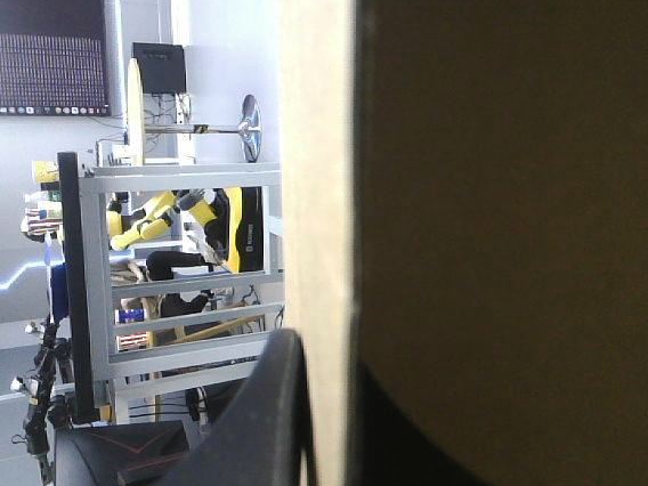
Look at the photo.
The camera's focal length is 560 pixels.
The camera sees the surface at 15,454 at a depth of 3.20 m.
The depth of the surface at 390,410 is 0.09 m.
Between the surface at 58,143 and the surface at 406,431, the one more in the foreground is the surface at 406,431.
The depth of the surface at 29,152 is 4.15 m.
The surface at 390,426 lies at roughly 0.08 m from the camera.
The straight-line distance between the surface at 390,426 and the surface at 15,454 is 3.76 m.
